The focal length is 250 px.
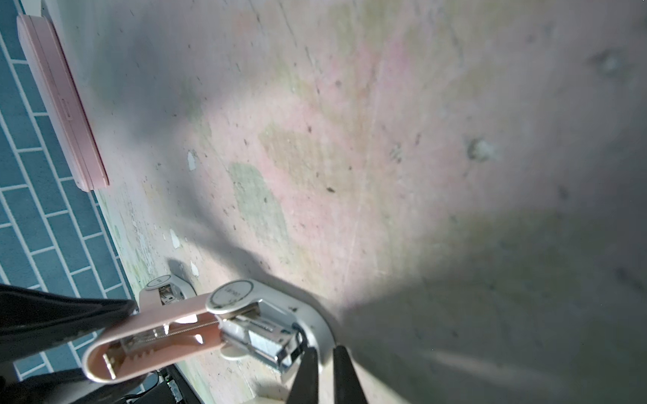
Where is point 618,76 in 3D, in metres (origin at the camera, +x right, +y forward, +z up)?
(0.043, 0.038, 0.017)

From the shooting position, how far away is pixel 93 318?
0.105 m

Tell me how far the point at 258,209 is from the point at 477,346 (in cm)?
9.0

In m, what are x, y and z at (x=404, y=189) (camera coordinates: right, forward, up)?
(0.021, 0.065, 0.003)

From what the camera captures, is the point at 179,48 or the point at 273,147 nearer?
the point at 273,147

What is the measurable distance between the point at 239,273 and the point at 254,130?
81mm

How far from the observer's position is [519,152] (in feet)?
0.157

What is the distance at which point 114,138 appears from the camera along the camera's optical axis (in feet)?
0.876

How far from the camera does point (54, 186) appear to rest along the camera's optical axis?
53.5 centimetres

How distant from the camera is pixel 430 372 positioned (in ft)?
0.241

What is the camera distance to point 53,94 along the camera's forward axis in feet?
1.053

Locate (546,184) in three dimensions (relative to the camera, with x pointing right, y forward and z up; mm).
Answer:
(40, 46, 3)

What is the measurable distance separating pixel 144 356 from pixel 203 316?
0.026 m

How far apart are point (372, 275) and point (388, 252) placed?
0.035 ft

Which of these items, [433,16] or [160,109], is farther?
[160,109]

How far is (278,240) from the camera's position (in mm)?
110

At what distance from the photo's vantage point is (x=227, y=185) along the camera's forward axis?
5.04 inches

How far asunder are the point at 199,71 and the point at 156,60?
0.051 meters

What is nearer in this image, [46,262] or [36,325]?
[36,325]

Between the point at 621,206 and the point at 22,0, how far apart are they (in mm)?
757

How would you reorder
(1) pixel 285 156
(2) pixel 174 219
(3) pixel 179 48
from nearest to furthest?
(1) pixel 285 156 < (3) pixel 179 48 < (2) pixel 174 219

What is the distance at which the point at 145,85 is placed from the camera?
0.167 meters

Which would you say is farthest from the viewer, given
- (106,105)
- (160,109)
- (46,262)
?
(46,262)
